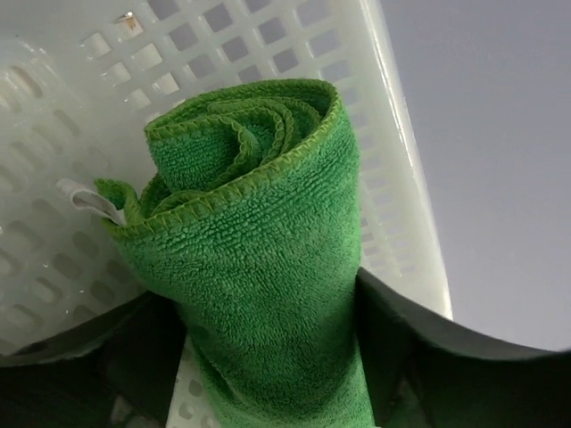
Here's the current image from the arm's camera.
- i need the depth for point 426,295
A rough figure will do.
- 18 centimeters, roughly.
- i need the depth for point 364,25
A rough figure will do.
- 11 centimeters, roughly.
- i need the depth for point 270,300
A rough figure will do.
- 9 centimeters, roughly.
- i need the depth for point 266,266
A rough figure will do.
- 8 centimeters, roughly.
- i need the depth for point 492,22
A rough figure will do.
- 13 centimeters, roughly.
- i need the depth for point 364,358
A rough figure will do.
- 13 centimeters, roughly.
